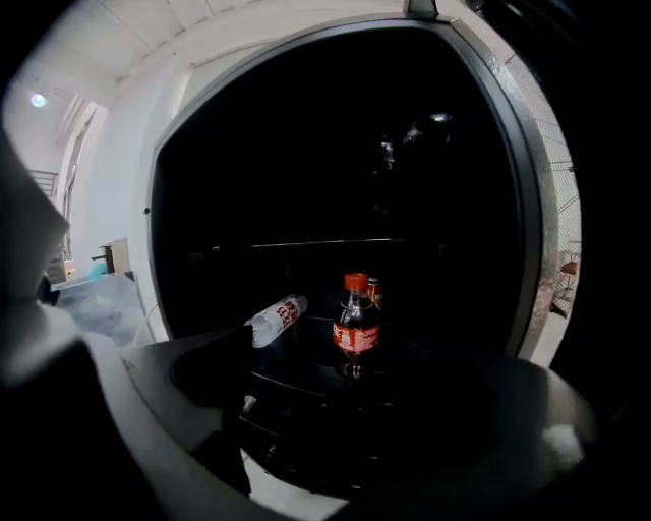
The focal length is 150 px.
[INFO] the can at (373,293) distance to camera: 297 mm
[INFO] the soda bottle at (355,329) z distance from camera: 169 mm
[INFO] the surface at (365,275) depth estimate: 180 mm
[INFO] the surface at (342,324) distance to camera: 177 mm
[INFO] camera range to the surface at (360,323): 170 mm
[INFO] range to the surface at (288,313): 334 mm
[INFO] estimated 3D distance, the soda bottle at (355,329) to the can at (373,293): 144 mm
